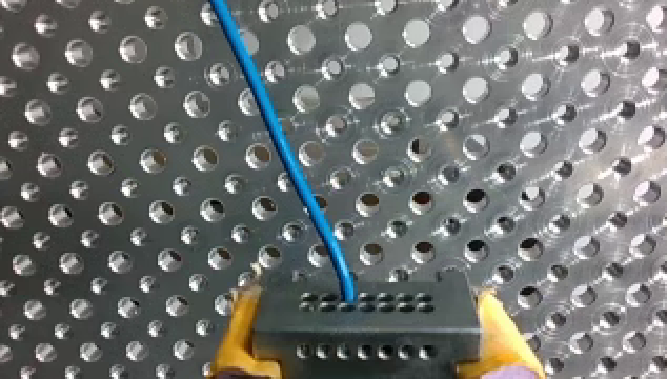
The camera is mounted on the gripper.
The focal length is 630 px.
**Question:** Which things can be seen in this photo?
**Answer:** Blue wire, dark grey block with holes, yellow gripper fingers, perforated metal surface

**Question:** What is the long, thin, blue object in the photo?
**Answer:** It looks like a blue wire or cable.

**Question:** Order pixel 569,97 and pixel 95,241 by distance to the camera: which is closest?
**Answer:** pixel 569,97

**Question:** How far back from the lens is the dark grey connector located at 365,310 (metres)? Leave out the unit.
**Answer:** 0.115

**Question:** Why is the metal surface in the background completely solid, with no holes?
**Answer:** It isn't solid; the metal surface is covered in round holes.

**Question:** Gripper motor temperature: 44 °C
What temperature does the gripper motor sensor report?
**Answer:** 44 °C

**Question:** How far is pixel 417,201 from me, looking through this camera (metres)? Leave out the unit.
**Answer:** 0.241

